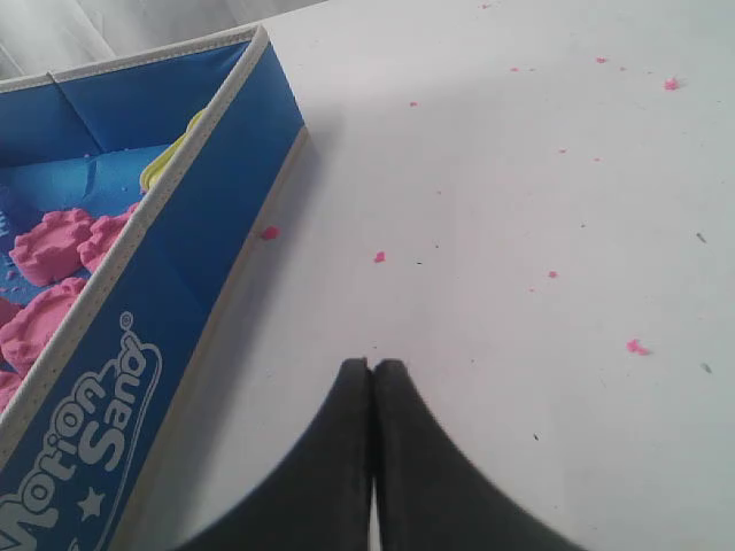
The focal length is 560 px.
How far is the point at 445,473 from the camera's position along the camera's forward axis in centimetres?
7.6

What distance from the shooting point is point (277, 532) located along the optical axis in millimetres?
62

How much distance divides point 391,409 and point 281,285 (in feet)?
0.814

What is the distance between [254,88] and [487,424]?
0.254 meters

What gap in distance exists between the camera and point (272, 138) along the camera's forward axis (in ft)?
1.299

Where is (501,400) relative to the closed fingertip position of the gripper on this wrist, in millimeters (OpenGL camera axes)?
(57, -33, -126)

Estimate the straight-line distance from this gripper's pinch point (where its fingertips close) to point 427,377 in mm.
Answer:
150

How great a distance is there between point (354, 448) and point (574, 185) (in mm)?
281

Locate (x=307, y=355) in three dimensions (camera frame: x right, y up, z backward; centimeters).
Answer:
(-3.0, -5.4, -29.3)

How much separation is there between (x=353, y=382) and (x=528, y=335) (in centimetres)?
18.1

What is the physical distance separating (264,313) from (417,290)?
0.292 ft

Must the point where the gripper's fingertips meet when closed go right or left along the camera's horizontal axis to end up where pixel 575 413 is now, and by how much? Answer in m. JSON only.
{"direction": "right", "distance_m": 0.084}

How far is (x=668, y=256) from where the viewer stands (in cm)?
27.6

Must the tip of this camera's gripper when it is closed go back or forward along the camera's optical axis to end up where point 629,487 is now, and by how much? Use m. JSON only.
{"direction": "forward", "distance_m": 0.089}

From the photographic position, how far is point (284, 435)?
0.263m

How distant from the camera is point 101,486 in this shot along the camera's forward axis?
0.243 metres

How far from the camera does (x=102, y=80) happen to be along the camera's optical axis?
0.444m

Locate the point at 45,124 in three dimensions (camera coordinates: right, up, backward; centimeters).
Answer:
(-27.9, 11.0, -49.7)

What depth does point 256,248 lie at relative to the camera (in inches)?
14.42

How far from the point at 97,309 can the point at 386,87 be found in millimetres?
298

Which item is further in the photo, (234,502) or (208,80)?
(208,80)

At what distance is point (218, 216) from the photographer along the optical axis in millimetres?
334

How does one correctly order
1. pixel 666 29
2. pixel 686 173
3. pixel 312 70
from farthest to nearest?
pixel 312 70 → pixel 666 29 → pixel 686 173

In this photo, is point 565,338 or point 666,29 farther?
point 666,29

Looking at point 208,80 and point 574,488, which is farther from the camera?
point 208,80

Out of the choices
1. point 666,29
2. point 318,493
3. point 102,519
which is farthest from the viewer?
point 666,29

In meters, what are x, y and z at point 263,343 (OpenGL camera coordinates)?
(-0.056, -0.051, -0.307)
